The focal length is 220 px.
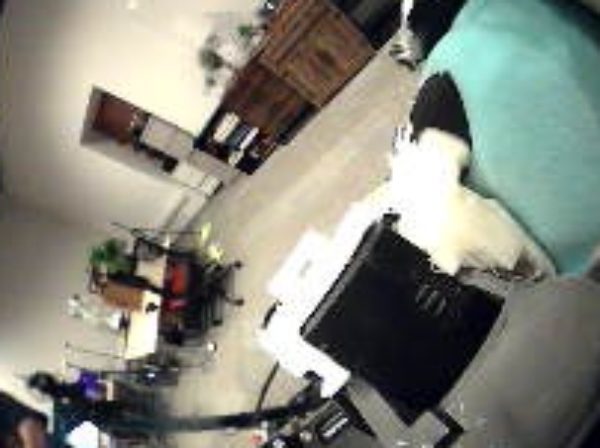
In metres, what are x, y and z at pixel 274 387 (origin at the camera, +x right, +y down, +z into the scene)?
(-0.118, 1.156, 1.405)

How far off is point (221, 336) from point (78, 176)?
10.772 ft

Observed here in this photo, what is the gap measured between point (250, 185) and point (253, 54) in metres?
1.483

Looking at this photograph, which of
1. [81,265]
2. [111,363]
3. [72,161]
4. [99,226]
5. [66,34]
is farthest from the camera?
[99,226]

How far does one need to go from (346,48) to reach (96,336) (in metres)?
5.451

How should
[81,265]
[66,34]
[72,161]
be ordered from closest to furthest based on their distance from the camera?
[66,34], [72,161], [81,265]

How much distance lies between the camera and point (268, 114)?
207.6 centimetres

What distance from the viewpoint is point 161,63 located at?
5.268 ft

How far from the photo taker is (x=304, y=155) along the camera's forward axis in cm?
207.3

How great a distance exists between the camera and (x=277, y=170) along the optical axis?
91.87 inches

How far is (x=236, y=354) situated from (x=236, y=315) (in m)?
0.353

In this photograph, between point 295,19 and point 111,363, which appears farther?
point 111,363

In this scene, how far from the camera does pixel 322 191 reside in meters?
1.744

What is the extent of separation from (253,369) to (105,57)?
3305 millimetres

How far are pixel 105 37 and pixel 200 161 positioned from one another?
1.902 meters

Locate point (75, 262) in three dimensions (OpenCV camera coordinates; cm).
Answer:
(-418.4, 93.5, 294.2)

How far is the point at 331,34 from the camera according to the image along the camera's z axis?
1.500 meters

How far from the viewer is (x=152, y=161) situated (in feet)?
9.352

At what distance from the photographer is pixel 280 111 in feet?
6.809

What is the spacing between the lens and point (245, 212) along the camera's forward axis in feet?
8.245

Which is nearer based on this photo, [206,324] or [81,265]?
[206,324]

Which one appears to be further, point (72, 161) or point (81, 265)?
point (81, 265)

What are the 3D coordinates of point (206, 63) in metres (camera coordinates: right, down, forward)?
(-0.842, -1.550, 1.693)
